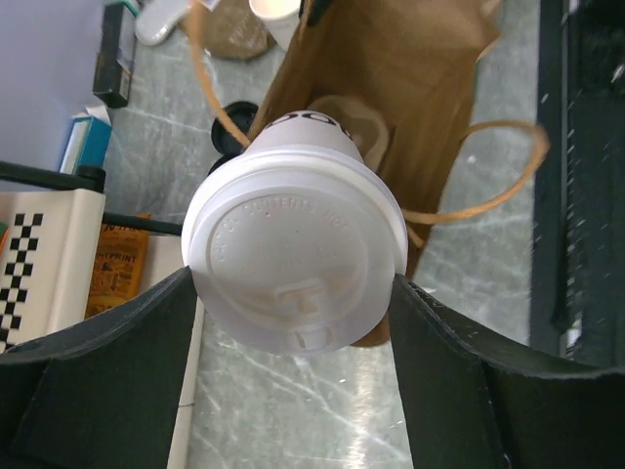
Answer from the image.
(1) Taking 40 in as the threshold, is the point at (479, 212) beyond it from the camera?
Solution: No
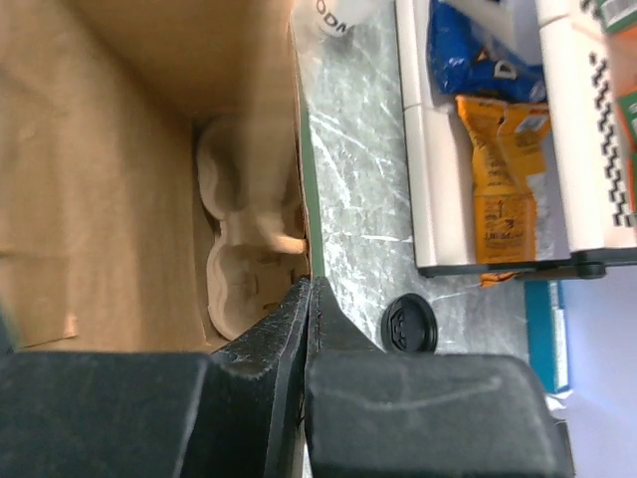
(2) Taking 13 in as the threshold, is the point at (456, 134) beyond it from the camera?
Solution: Yes
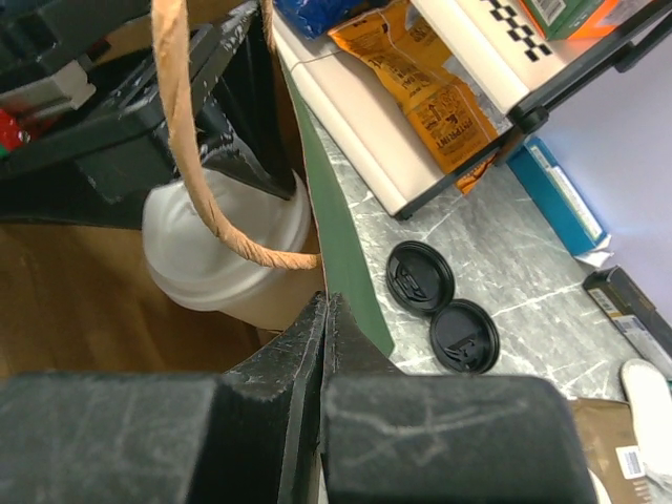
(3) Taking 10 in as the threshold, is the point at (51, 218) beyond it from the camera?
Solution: No
